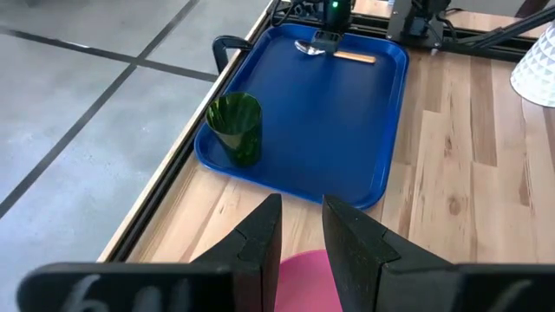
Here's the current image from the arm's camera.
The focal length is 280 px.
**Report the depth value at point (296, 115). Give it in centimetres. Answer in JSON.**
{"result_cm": 58.2}

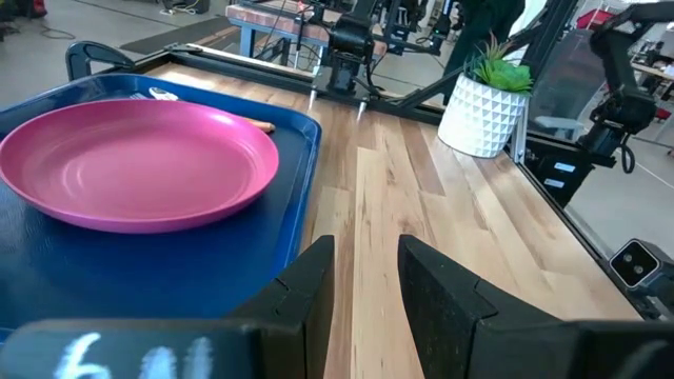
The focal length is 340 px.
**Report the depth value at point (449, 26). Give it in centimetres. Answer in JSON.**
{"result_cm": 179.0}

